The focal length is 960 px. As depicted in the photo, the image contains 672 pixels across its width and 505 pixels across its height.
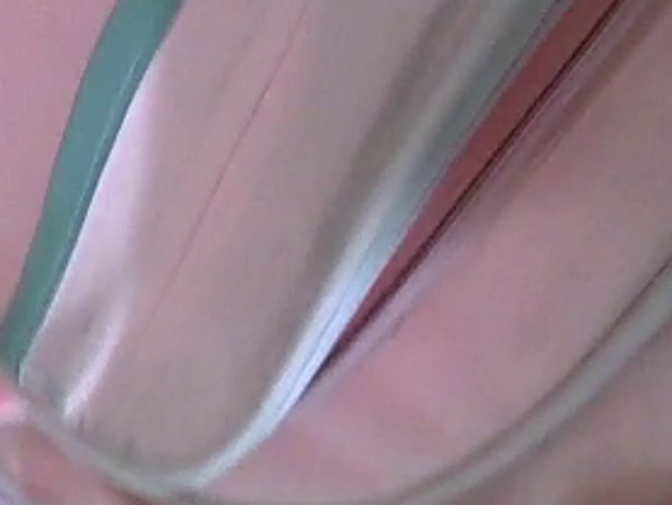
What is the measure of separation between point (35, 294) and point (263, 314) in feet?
0.163

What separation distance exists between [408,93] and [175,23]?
4.1 cm

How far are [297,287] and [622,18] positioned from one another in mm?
65

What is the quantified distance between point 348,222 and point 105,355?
0.056m

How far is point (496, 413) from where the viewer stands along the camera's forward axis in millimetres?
164

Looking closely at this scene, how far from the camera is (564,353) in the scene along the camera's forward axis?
0.156m

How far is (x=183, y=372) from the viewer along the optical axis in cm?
17.0

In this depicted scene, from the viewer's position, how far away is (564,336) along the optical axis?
0.510 ft

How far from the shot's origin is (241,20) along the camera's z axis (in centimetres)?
15.2

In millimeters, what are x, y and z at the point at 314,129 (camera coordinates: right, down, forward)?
(-3, -19, 150)

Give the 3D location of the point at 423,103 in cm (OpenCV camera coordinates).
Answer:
(1.3, -2.2, 14.3)

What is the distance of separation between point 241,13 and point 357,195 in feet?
0.111

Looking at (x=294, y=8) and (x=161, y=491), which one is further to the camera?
(x=161, y=491)

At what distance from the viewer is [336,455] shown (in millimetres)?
179

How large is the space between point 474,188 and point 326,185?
25 mm

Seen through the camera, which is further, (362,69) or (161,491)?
(161,491)

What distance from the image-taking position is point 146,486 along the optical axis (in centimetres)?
18.2

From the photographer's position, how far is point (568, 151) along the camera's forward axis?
0.150 metres

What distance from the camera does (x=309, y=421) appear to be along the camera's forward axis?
179 millimetres

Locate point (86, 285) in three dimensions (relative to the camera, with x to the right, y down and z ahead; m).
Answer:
(-0.045, 0.006, 0.174)
